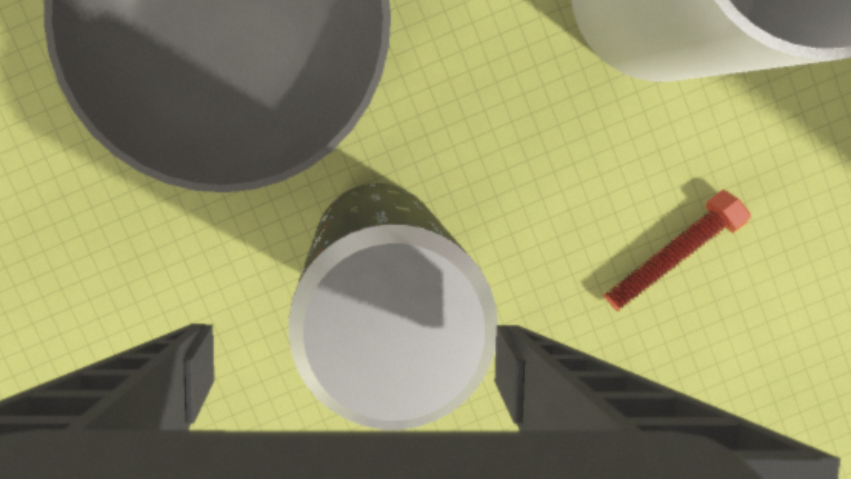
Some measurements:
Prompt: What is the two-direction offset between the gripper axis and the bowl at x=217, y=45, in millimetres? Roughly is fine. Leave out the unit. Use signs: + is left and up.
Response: [+56, +76]

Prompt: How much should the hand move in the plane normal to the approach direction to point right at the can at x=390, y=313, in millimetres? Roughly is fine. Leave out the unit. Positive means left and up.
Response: [-9, +4]

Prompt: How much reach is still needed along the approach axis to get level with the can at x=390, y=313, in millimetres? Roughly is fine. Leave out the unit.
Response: 15

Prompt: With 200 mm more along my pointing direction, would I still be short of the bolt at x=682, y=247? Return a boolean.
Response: False

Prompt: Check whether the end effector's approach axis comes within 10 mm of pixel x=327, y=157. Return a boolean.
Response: False

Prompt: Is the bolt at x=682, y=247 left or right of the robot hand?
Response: right

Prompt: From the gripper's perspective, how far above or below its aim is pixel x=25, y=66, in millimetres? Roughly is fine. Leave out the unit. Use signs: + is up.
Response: +67

